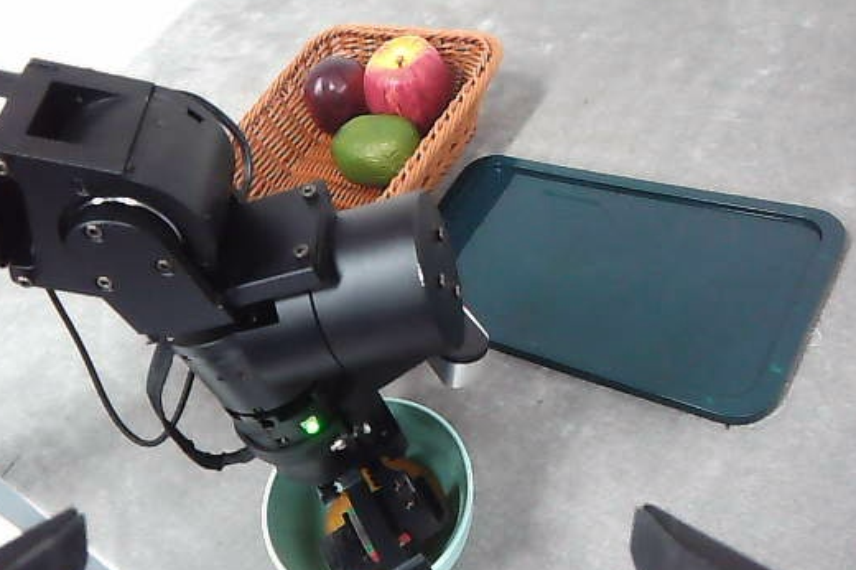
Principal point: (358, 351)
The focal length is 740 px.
Q1. Give the position of the red apple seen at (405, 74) in the camera frame (x right, y down, z forward), in inches.
A1. 1.4, -8.4, 22.5

